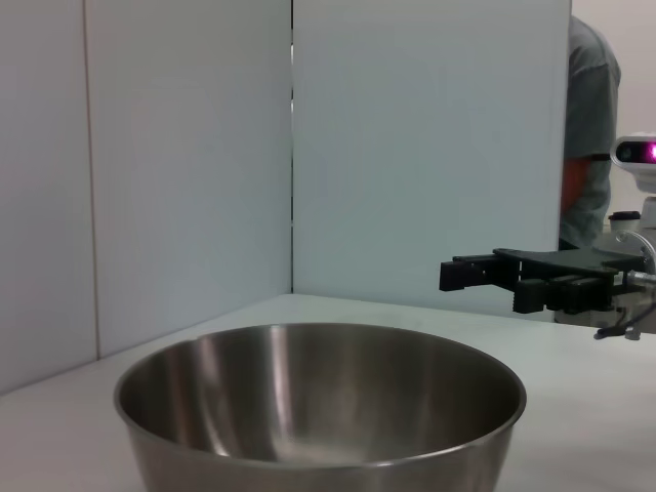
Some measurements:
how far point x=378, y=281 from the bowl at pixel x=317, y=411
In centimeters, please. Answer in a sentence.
It comes to 53.0cm.
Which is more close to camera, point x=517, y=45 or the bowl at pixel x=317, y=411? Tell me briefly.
The bowl at pixel x=317, y=411, I think.
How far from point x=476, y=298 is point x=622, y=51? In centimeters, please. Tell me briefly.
Estimated: 161.2cm.
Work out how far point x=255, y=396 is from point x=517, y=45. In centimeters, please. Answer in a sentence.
My estimate is 63.4cm.
